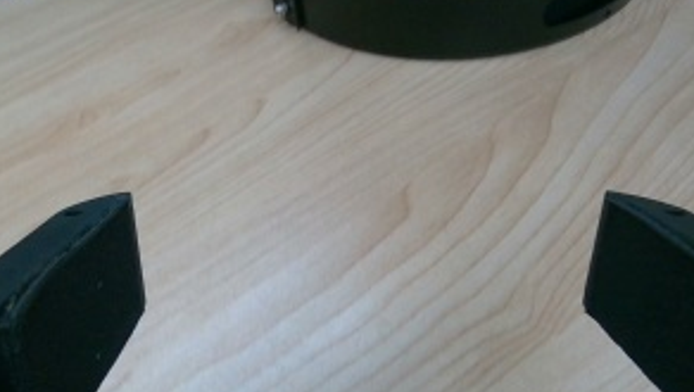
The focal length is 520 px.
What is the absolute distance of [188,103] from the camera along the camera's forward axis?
11.07 inches

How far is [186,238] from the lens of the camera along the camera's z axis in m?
0.223

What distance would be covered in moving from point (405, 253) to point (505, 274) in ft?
0.129

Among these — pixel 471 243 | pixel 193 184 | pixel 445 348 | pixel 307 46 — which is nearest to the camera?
pixel 445 348

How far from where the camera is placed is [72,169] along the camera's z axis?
0.255m

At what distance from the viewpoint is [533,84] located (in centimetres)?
26.9

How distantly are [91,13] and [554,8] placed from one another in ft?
0.969

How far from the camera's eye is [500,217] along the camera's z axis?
0.718ft

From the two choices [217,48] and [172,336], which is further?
[217,48]

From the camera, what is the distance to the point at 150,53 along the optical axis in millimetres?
314

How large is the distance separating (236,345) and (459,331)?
83 mm

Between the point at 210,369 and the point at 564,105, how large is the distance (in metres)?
0.203

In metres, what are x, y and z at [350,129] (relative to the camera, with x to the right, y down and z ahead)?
(0.001, -0.033, 0.258)

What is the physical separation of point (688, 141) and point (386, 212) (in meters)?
0.139

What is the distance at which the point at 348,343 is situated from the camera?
188mm

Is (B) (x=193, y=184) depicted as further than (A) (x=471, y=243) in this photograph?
Yes

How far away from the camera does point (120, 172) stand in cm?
25.2

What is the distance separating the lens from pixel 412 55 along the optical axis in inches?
11.27

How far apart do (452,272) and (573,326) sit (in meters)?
0.047

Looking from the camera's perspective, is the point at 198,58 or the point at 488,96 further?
the point at 198,58

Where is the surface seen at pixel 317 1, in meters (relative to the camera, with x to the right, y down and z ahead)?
(-0.017, -0.108, 0.289)

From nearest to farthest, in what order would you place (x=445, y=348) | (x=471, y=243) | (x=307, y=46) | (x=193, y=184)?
(x=445, y=348) → (x=471, y=243) → (x=193, y=184) → (x=307, y=46)

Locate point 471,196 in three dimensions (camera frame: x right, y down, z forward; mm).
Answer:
(54, 0, 227)
